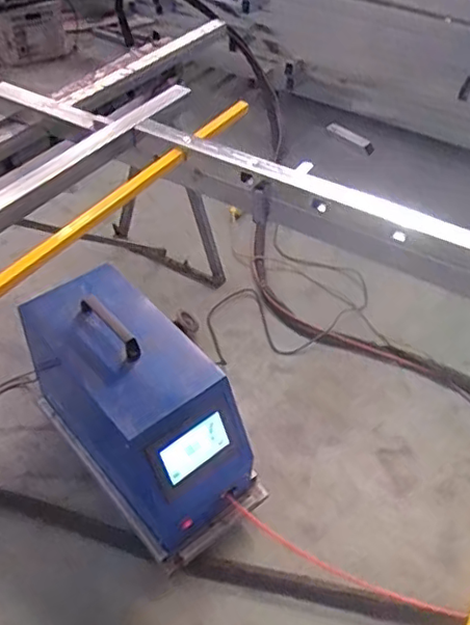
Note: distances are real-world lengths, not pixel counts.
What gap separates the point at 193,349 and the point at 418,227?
1.750 ft

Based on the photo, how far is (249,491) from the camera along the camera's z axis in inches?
56.13

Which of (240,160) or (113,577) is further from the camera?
(113,577)

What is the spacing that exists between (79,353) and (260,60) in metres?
1.905

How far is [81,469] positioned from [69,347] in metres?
0.317

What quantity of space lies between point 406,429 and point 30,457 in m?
1.000

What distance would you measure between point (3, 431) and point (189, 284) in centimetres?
75.8

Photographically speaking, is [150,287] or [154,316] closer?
[154,316]

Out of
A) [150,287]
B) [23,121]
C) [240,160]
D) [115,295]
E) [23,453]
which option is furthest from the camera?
[150,287]

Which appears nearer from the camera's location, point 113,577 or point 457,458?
point 113,577

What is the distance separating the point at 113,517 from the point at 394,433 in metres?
0.774

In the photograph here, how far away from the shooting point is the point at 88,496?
143.3 centimetres

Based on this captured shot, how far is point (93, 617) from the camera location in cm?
130.6

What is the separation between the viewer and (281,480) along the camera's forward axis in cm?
152.2

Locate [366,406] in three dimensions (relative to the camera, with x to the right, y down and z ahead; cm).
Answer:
(37.0, 26.5, 171.8)

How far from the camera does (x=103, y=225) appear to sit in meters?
2.186

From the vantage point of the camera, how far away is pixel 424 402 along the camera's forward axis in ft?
5.683

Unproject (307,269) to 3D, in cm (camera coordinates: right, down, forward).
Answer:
(24.4, -14.6, 205.3)

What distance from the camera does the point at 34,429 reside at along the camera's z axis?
5.261 ft

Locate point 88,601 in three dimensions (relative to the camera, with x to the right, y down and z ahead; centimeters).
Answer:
(-31.9, 63.1, 131.9)

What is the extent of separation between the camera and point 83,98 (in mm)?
1373

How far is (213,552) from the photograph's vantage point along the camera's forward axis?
1.365 m

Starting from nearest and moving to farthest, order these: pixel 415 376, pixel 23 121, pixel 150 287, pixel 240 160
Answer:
1. pixel 240 160
2. pixel 23 121
3. pixel 415 376
4. pixel 150 287
